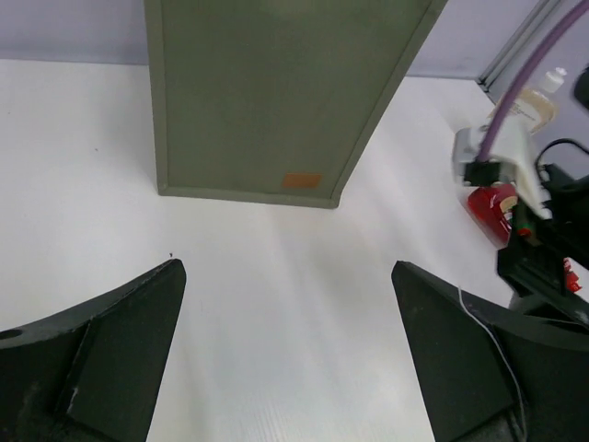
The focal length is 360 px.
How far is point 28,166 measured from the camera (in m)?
0.431

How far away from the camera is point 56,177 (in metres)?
0.432

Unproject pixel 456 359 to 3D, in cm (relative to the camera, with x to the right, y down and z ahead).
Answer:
(4.3, 3.6, 9.4)

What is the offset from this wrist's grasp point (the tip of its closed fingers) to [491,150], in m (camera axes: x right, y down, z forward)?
(0.135, -0.069, 0.093)

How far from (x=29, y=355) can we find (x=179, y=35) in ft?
1.010

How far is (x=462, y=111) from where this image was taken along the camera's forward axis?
775 mm

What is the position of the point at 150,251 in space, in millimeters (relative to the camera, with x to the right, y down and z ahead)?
(-167, 32, 411)

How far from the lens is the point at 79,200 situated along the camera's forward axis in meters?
0.423

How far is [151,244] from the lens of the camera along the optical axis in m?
0.417

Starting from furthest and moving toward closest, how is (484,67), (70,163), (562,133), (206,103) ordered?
(484,67), (562,133), (70,163), (206,103)

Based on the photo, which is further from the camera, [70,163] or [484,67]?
[484,67]

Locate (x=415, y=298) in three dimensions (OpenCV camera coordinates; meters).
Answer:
(0.042, 0.026, 0.126)

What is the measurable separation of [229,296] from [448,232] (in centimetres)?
35.5

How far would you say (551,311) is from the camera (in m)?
0.261

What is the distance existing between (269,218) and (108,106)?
291 millimetres

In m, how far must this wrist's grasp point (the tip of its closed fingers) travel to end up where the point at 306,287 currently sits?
0.296

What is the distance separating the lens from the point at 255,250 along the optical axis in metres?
0.449

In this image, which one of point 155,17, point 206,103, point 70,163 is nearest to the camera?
point 155,17

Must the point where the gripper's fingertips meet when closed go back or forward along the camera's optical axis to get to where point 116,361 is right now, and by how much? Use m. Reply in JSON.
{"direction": "back", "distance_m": 0.058}

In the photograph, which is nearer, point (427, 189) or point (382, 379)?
point (382, 379)

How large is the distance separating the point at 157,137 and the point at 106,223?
12.0 cm

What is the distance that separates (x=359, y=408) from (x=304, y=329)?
0.100 meters

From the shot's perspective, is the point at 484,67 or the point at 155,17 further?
the point at 484,67

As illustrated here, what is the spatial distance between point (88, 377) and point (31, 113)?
0.533m

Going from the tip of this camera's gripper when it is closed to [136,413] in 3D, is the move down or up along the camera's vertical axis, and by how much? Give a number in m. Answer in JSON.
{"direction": "down", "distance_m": 0.036}

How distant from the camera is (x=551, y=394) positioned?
0.060m

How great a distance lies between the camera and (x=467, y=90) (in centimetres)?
83.6
